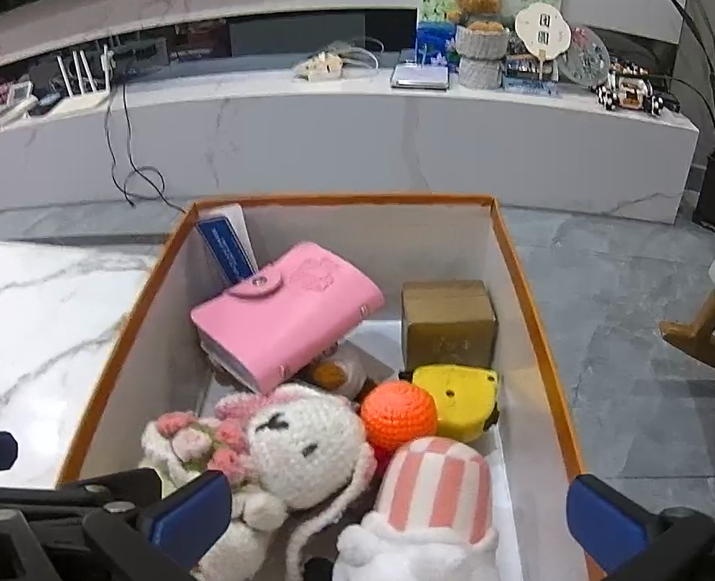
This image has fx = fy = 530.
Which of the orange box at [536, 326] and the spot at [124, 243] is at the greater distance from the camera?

The spot at [124, 243]

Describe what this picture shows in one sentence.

An open box with orange edges holds soft toys, a pink binder, a small cardboard box and other small items, with a pale marble-look cabinet behind it and gripper jaws at the bottom corners.

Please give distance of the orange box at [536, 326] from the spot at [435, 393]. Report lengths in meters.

Around 0.08 metres

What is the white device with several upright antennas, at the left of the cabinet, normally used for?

It is normally used to provide a Wi-Fi internet connection.

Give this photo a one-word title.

Toybox

